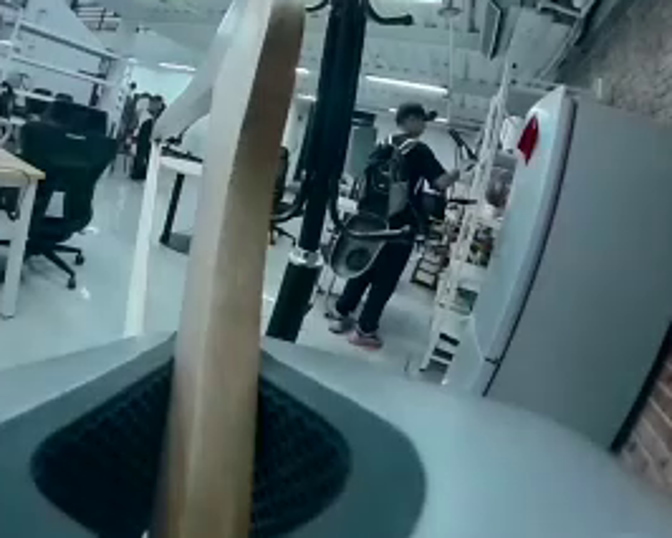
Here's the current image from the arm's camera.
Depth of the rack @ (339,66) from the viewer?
~0.48 metres
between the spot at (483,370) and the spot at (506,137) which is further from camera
the spot at (506,137)
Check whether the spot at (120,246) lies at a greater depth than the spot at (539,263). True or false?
true
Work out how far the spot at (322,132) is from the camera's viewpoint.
~0.51 metres
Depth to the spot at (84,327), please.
~1.75 metres
